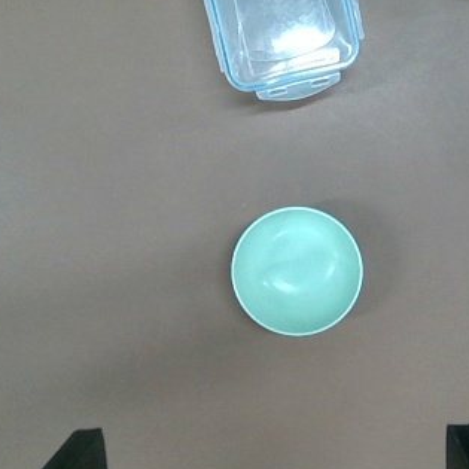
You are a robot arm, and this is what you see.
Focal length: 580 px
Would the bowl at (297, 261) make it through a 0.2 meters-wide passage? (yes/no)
Yes
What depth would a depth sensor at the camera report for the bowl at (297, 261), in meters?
About 0.631 meters
